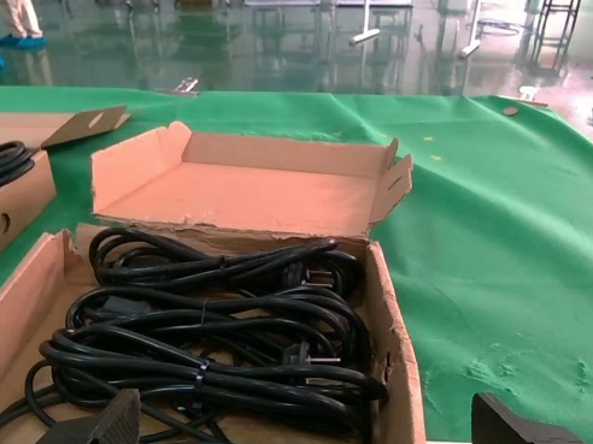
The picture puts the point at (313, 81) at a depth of 294 cm.
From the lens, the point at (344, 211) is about 42 cm away.
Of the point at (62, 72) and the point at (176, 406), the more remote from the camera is the point at (62, 72).
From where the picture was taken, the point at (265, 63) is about 326 cm away.
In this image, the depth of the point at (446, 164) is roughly 53 cm.
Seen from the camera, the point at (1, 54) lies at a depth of 353 cm.
